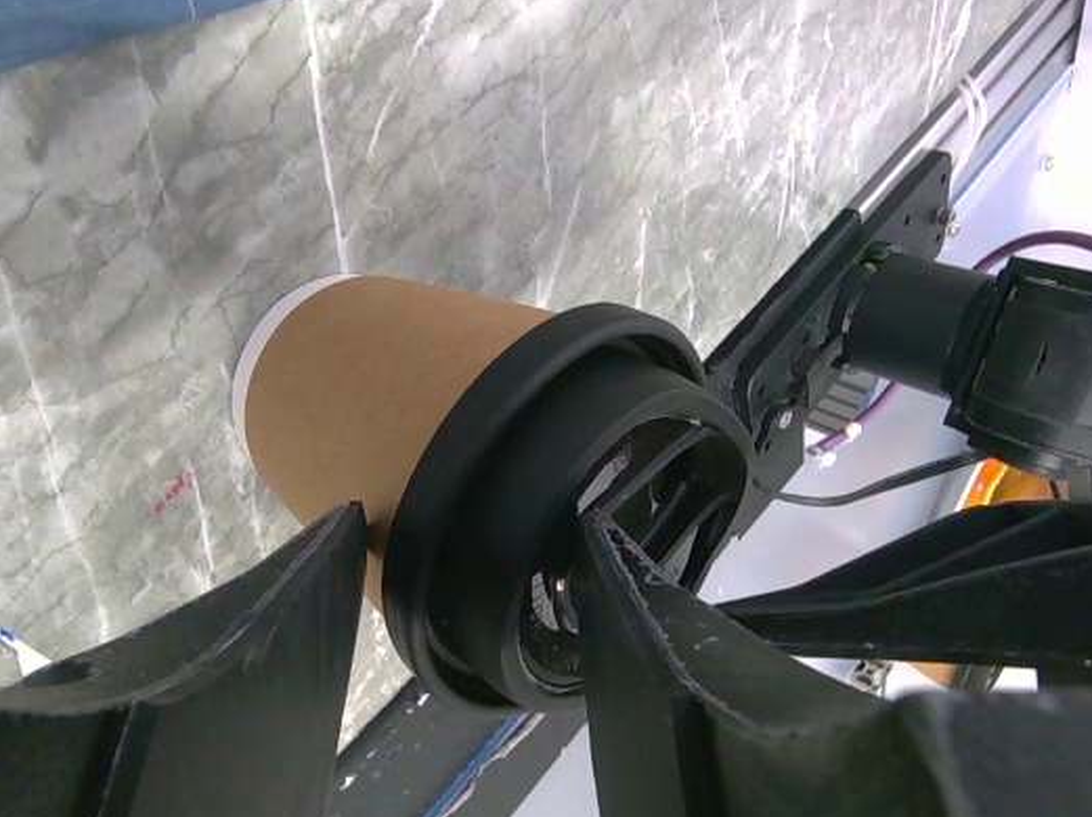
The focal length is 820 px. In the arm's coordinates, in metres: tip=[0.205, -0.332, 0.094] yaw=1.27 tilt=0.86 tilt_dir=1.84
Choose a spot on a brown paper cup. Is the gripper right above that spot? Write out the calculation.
Brown paper cup: pixel (359, 363)
Going straight down, the gripper lands at: (465, 527)
Offset right in the picture ≈ 0.002 m
Offset up in the picture ≈ 0.021 m
Picture right, in the arm's axes = (cos(yaw), sin(yaw)) = (cos(1.27), sin(1.27)) = (0.296, 0.955)
Picture up, in the arm's axes = (-sin(yaw), cos(yaw)) = (-0.955, 0.296)
Move = offset right × picture right + offset up × picture up = 0.002 × (0.296, 0.955) + 0.021 × (-0.955, 0.296) = (-0.019, 0.008) m
Target = tip + move = (0.205, -0.332) + (-0.019, 0.008) = (0.186, -0.324) m
Length of the move = √((-0.019)² + 0.008²) = 0.021 m
Lined up (within 0.02 m)? 0.021 ≥ 0.02, so no
